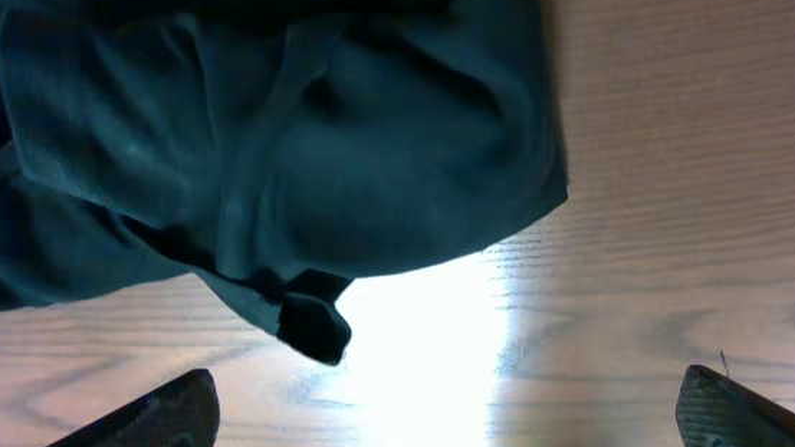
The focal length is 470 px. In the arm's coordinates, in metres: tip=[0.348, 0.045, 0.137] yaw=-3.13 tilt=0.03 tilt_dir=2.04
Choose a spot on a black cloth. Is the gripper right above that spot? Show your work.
Black cloth: pixel (286, 137)
Spot straight below the gripper: (441, 186)
Error right in the picture ~ -0.067 m
Error up in the picture ~ 0.023 m
Picture right, in the arm's axes = (cos(yaw), sin(yaw)) = (cos(-3.13), sin(-3.13)) = (-1.000, -0.012)
Picture up, in the arm's axes = (-sin(yaw), cos(yaw)) = (0.012, -1.000)
Move = error right * picture right + error up * picture up = -0.067 * (-1.000, -0.012) + 0.023 * (0.012, -1.000) = (0.067, -0.022) m
New position = tip + move = (0.348, 0.045) + (0.067, -0.022) = (0.415, 0.023) m
Length of the move = sqrt(0.067**2 + (-0.022)**2) = 0.071 m
Lined up (within 0.02 m)? 0.071 >= 0.02, so no
